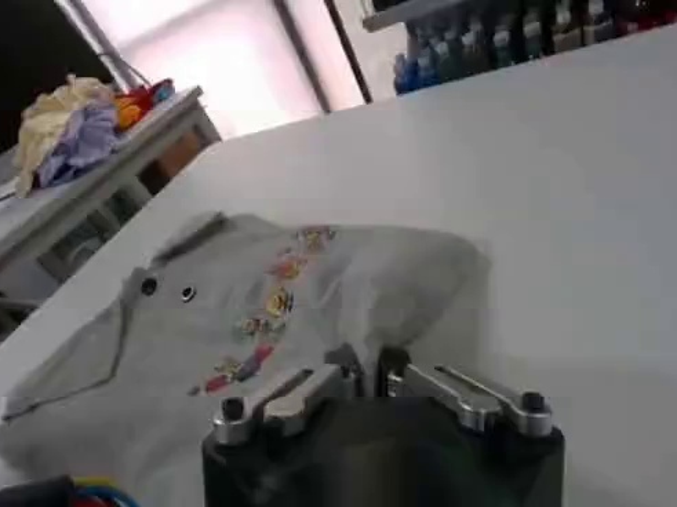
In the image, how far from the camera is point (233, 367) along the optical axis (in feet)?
0.831

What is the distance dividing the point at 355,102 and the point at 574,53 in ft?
6.005

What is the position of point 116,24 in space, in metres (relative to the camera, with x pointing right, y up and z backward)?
(-1.179, 1.218, -2.477)

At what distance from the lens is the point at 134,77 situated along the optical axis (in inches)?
106.32

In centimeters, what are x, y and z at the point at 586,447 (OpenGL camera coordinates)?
(9.3, -7.3, -16.5)

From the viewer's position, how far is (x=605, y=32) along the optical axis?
3.317 feet

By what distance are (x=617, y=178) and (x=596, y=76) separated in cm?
14.5

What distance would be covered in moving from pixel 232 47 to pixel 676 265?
7.831ft

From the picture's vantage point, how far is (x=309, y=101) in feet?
7.490

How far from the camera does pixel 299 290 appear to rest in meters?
0.273

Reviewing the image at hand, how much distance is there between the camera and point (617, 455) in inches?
6.24

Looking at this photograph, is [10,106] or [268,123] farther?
[268,123]

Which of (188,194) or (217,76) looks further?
(217,76)

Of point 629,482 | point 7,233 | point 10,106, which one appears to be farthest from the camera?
point 10,106

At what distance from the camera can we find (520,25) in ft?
3.799

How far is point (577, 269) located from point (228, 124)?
103.77 inches

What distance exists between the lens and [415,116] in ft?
1.494

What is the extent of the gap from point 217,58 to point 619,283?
8.121 feet

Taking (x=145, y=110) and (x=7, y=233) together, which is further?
(x=145, y=110)

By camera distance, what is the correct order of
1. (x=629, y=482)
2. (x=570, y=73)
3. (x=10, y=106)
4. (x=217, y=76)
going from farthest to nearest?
(x=217, y=76) → (x=10, y=106) → (x=570, y=73) → (x=629, y=482)

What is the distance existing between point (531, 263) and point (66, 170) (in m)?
1.029

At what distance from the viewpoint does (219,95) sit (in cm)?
251.8

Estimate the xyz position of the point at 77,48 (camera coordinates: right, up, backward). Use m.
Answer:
(-0.707, 0.555, -1.268)
